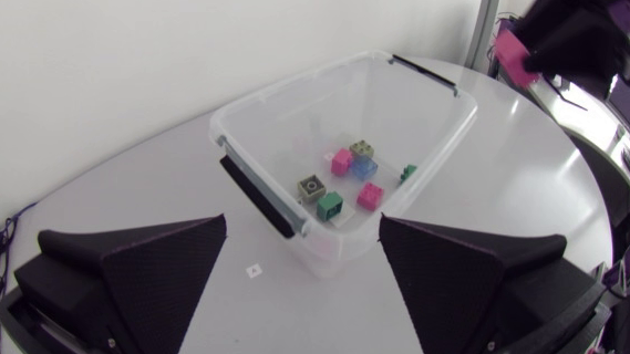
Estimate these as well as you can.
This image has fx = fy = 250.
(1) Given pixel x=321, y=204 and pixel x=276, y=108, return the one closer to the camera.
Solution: Pixel x=276, y=108.
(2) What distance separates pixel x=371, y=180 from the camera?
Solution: 41.1 cm.
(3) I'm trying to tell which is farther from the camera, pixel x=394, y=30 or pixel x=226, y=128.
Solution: Pixel x=394, y=30.
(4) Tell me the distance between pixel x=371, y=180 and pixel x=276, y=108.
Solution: 20.9 cm.
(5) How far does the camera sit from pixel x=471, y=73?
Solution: 73.0 cm.
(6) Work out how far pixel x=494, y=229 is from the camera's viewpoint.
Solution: 34.6 cm.
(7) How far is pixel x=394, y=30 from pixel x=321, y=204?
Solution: 71.1 cm.
